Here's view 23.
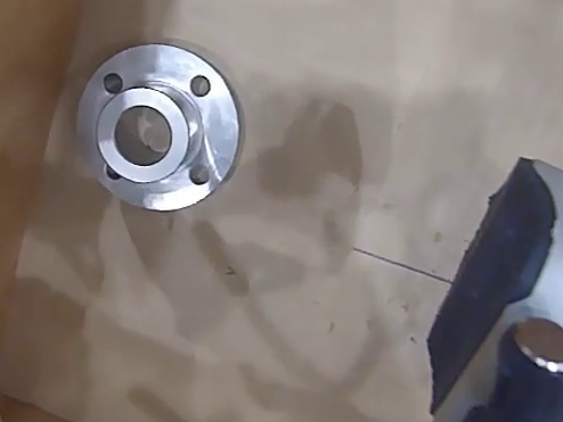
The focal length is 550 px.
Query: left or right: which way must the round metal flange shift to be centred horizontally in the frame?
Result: Right.
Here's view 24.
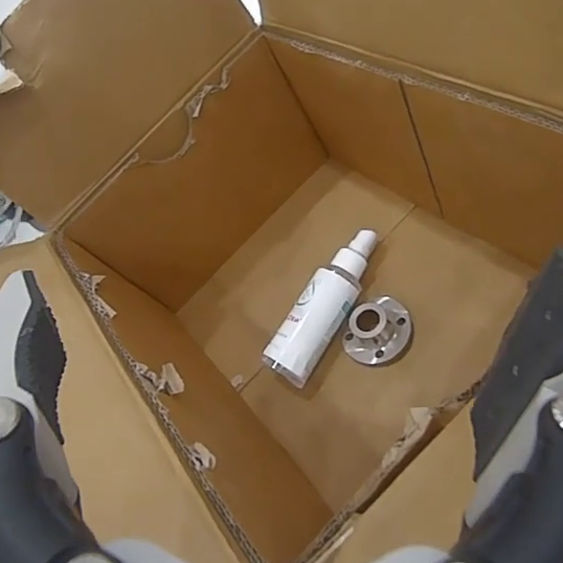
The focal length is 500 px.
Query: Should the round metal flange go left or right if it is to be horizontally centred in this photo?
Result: Left.
